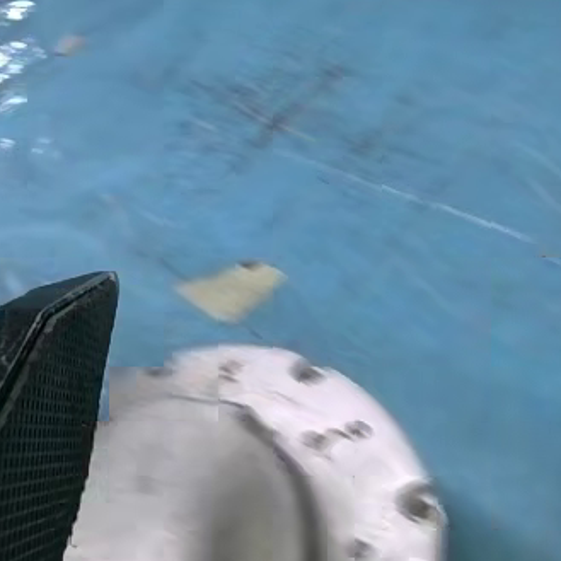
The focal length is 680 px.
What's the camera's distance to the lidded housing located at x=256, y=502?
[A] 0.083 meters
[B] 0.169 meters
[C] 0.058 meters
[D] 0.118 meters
D
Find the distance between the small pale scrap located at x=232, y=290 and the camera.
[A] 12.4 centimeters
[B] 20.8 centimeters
B
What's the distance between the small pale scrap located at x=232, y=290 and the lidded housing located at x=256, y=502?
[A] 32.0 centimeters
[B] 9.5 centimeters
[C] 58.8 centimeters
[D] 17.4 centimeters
B
